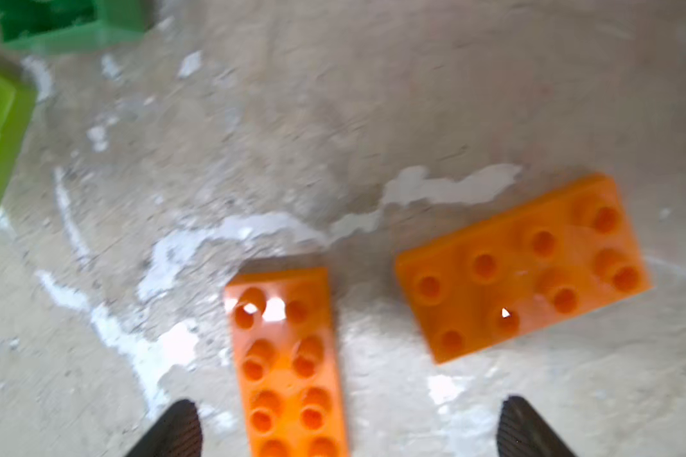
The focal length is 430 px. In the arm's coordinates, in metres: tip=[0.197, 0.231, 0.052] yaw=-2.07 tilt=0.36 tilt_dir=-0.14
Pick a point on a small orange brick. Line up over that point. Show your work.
Small orange brick: at (291, 373)
Going straight down, the gripper lands at: (367, 325)
Offset right in the image: about -0.022 m
Offset up in the image: about -0.010 m
Image right, in the arm's axes = (cos(yaw), sin(yaw)) = (cos(-2.07), sin(-2.07)) = (-0.479, -0.878)
Image up, in the arm's axes = (-sin(yaw), cos(yaw)) = (0.878, -0.479)
Move = offset right * image right + offset up * image up = -0.022 * (-0.479, -0.878) + (-0.010) * (0.878, -0.479) = (0.002, 0.024) m
New position = tip + move = (0.197, 0.231) + (0.002, 0.024) = (0.199, 0.255) m
Length of the move = sqrt(0.002^2 + 0.024^2) = 0.024 m
Already lined up (within 0.02 m)? 0.024 >= 0.02, so no
